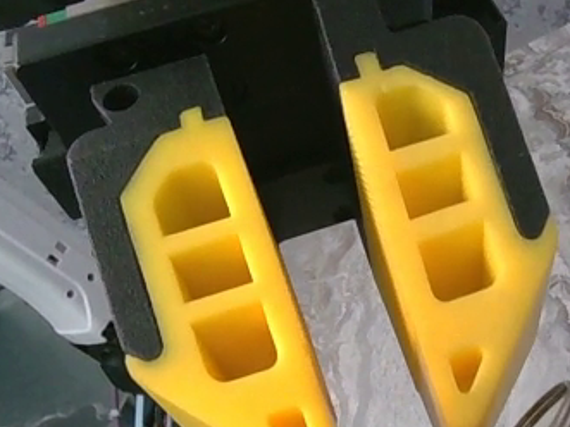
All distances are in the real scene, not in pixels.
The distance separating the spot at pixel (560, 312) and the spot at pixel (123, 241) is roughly 453 millimeters.
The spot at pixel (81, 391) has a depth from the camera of 711 millimeters.
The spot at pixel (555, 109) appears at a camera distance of 625 millimeters.
